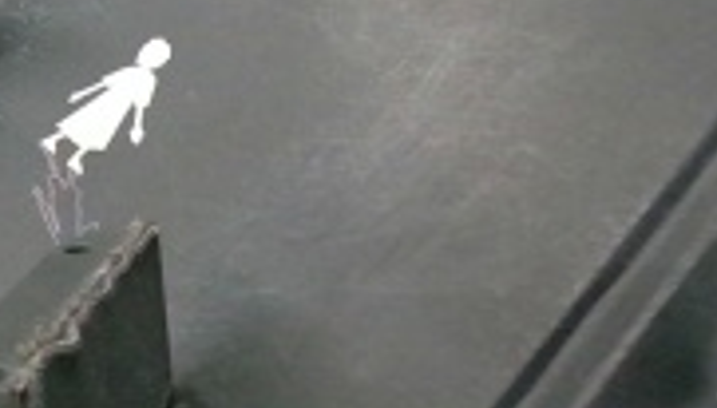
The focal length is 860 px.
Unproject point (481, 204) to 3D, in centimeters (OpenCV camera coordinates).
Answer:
(1.4, 0.0, 9.8)

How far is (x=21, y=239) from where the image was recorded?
11.0 cm

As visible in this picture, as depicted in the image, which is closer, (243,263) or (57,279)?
(57,279)

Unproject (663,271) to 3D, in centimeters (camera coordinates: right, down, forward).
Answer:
(3.3, 0.7, 9.1)

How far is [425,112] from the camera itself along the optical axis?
0.11 metres

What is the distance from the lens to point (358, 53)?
129 mm

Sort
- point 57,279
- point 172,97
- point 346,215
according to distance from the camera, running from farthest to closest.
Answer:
point 172,97 → point 346,215 → point 57,279

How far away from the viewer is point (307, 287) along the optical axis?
0.10m

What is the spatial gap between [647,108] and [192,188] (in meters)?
0.06

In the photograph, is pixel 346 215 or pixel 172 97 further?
pixel 172 97

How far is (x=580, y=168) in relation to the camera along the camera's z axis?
98 millimetres

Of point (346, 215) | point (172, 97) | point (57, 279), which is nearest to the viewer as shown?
point (57, 279)

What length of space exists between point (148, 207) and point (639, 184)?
59mm

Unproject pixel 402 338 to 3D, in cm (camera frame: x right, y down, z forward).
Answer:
(0.5, 1.5, 9.2)

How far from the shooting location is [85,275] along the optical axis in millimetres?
80

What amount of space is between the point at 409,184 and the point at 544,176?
0.051 feet

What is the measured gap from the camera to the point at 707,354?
9.4 centimetres

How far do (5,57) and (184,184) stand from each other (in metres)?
0.05

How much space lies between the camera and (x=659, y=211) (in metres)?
0.09

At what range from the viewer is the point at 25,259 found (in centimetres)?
10.8

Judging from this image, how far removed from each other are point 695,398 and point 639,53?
41mm

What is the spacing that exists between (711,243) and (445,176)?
0.099 ft

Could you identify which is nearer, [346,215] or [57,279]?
[57,279]
